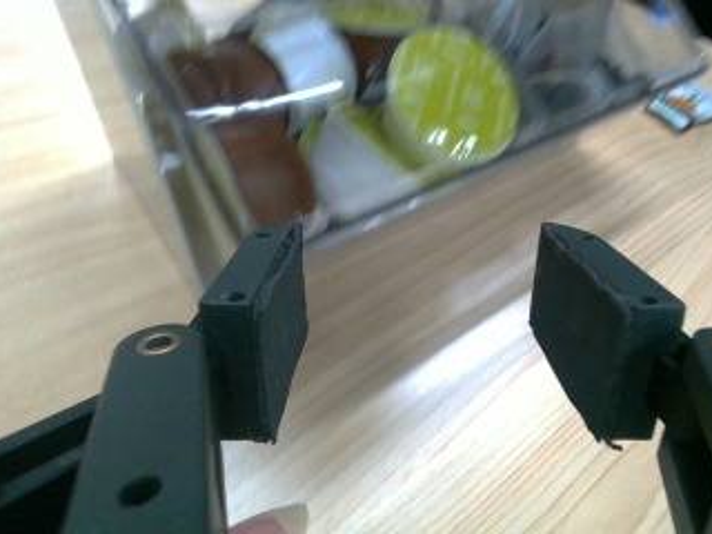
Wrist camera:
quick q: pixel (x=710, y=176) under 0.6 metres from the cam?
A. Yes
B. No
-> A. Yes
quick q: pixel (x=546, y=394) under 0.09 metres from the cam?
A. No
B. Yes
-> A. No
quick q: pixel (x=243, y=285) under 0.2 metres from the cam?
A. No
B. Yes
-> B. Yes
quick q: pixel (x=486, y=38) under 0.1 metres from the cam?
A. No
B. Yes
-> A. No
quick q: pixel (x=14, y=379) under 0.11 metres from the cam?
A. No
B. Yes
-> A. No
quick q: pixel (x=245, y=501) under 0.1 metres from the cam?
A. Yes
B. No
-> B. No
